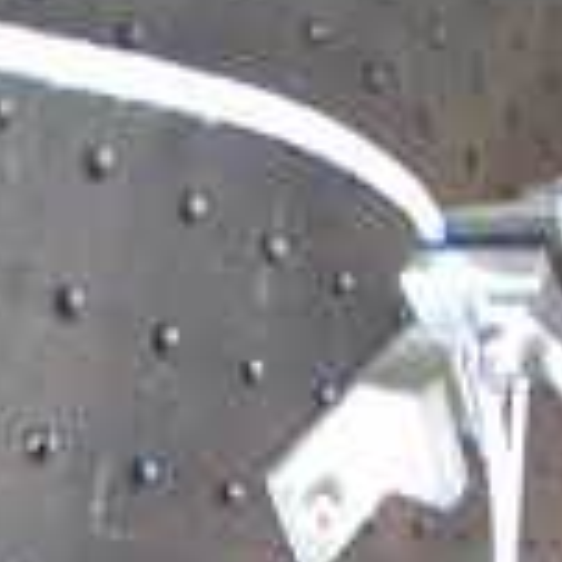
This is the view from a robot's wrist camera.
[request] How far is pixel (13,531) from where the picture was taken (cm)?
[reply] 11.7
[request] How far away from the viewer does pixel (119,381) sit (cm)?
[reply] 13.1
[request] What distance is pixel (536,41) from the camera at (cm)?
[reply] 23.1
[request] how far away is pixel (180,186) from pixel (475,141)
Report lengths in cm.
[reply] 11.6
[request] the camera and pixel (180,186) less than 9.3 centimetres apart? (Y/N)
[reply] N
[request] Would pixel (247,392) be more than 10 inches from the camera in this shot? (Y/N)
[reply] N
